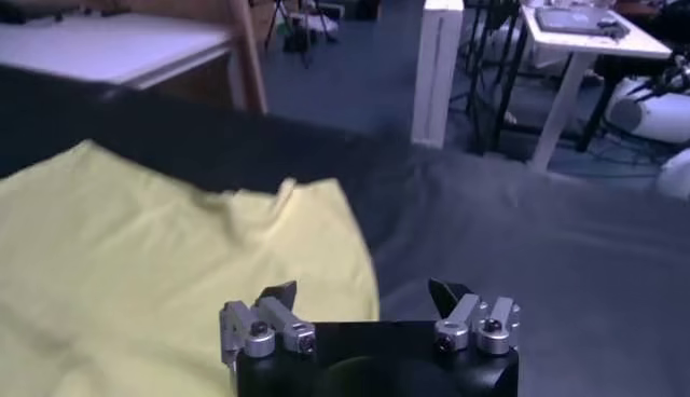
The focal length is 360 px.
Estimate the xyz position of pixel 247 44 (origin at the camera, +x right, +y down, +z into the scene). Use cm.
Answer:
(-33.5, -53.8, 119.3)

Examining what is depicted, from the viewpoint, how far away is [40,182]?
52.3 centimetres

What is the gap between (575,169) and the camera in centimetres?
198.6

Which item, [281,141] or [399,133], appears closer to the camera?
[281,141]

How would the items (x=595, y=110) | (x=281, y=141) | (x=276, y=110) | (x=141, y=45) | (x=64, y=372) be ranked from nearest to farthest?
(x=64, y=372) < (x=281, y=141) < (x=141, y=45) < (x=595, y=110) < (x=276, y=110)

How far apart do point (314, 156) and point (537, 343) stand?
39.7cm

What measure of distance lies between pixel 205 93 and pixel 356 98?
5.420ft

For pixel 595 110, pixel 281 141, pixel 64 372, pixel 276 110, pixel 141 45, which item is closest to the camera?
pixel 64 372

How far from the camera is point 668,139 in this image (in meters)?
2.131

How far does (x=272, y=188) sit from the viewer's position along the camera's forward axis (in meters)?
0.513

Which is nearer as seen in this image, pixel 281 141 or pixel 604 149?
pixel 281 141

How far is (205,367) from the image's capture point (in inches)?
12.19

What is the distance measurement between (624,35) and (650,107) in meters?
1.377

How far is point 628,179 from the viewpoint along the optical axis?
1909mm

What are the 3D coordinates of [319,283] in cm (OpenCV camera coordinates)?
(-2.9, 8.4, 38.1)

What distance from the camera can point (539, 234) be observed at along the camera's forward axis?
1.435 ft

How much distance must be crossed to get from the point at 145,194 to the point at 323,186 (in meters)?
0.253

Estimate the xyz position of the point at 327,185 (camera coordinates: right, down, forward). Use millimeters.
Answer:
(-28, -28, 516)

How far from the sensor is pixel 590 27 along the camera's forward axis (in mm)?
1164

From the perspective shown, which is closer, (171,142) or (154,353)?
(154,353)

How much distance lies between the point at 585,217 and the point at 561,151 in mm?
1982

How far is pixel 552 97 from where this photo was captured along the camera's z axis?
9.159ft

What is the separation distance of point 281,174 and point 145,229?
0.198m
